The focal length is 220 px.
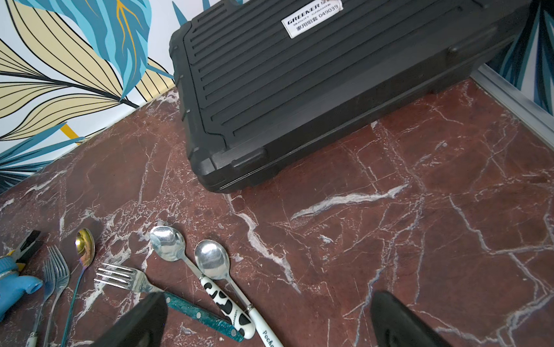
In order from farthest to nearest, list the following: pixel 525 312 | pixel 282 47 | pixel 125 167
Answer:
pixel 125 167 → pixel 282 47 → pixel 525 312

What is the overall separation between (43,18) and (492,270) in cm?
62.6

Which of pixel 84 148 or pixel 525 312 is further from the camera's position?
pixel 84 148

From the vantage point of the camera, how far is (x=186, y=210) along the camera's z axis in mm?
309

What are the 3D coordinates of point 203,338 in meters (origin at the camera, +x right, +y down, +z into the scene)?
(-0.083, 0.173, 0.239)

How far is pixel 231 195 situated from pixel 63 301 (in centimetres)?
30.2

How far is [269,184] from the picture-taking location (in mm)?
288

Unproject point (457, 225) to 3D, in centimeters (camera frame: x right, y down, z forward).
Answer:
(17.2, 4.6, 21.6)

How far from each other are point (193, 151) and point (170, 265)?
5.99 inches

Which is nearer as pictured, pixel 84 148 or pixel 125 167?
pixel 125 167

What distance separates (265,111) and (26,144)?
558 mm

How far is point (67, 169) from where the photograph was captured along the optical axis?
1.408 ft

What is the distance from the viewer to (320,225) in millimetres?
251

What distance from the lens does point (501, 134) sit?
0.773 ft

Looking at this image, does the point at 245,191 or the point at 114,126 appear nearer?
the point at 245,191

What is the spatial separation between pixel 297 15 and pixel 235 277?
309mm

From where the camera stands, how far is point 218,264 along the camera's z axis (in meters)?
0.256

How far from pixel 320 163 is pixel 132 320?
0.239m

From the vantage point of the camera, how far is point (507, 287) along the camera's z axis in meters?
0.191

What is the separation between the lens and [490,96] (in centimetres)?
25.3

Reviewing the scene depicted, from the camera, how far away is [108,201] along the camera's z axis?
1.186ft

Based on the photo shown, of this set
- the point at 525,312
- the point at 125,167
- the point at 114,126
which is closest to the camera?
the point at 525,312

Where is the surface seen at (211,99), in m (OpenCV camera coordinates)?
(-0.081, -0.084, 0.264)
